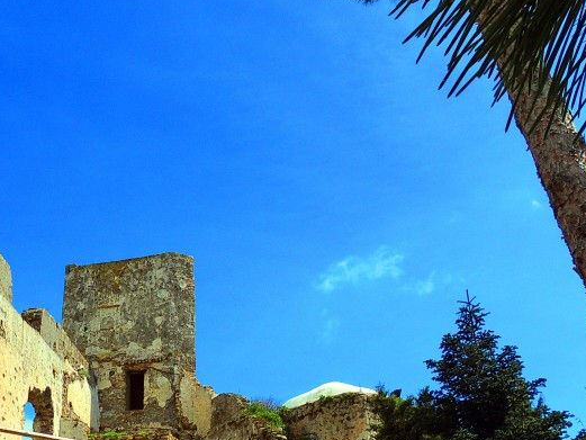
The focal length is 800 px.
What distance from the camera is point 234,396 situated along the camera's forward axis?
20.3m

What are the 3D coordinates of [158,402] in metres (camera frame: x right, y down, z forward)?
(-3.50, 4.73, 20.41)

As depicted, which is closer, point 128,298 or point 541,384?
point 541,384

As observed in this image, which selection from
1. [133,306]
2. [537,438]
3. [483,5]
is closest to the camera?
[483,5]

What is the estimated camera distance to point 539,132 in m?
6.18

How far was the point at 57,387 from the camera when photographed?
17.4m

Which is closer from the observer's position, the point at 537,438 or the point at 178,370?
the point at 537,438

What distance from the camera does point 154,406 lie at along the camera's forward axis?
20.4 metres

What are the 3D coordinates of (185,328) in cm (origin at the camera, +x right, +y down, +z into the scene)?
(-292, 292, 2141)

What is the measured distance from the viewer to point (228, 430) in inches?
757

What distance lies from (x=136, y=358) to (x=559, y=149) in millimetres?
16871

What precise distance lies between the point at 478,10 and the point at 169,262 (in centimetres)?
2082

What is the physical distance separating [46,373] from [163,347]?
15.9 feet

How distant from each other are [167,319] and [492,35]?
65.5ft

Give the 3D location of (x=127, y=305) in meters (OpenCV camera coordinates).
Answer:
(-4.60, 2.38, 21.96)

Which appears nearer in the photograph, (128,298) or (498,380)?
(498,380)

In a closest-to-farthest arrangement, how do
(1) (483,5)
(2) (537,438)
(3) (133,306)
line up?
1. (1) (483,5)
2. (2) (537,438)
3. (3) (133,306)

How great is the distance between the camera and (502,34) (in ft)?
7.35

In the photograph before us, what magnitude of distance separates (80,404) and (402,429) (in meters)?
8.63

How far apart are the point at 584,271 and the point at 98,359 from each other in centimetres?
1772

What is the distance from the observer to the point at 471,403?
12.6 m

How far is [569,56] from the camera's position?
7.91ft

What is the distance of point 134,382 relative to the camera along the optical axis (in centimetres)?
2122
